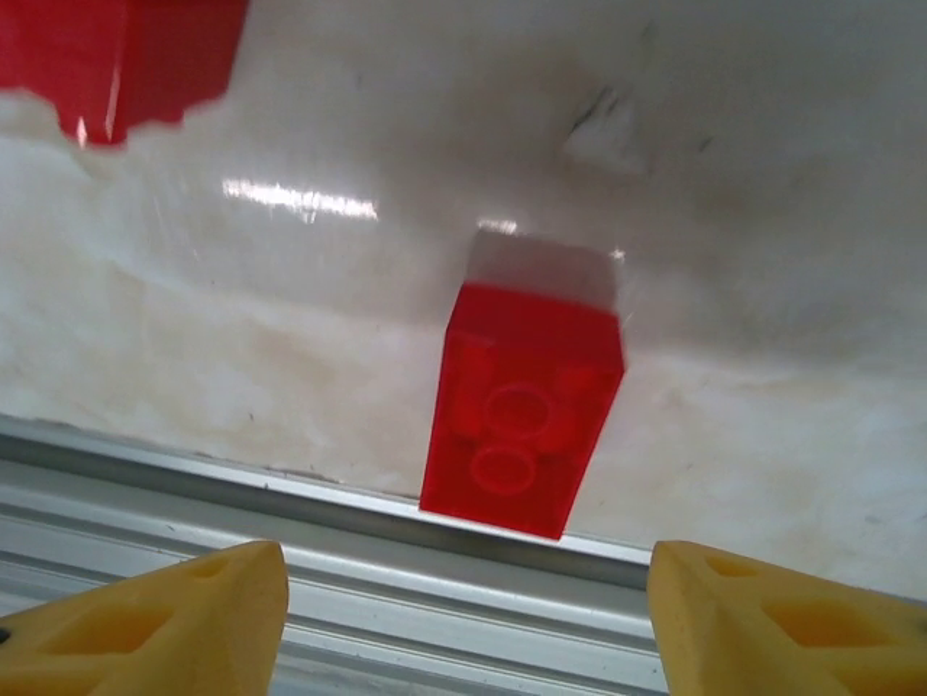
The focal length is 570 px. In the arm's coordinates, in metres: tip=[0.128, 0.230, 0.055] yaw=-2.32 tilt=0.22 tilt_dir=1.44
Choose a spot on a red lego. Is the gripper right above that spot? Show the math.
Red lego: at (525, 406)
Where the gripper would land: (488, 463)
Gap right in the picture ≈ 0.007 m
Gap up in the picture ≈ 0.015 m
Picture right, in the arm's axes = (cos(yaw), sin(yaw)) = (cos(-2.32), sin(-2.32)) = (-0.681, -0.732)
Picture up, in the arm's axes = (-sin(yaw), cos(yaw)) = (0.732, -0.681)
Move = gap right × picture right + gap up × picture up = 0.007 × (-0.681, -0.732) + 0.015 × (0.732, -0.681) = (0.006, -0.015) m
Goal = tip + move = (0.128, 0.230) + (0.006, -0.015) = (0.134, 0.215) m
Length of the move = √(0.006² + (-0.015)²) = 0.016 m
Lined up (within 0.02 m)? 0.016 < 0.02, so yes
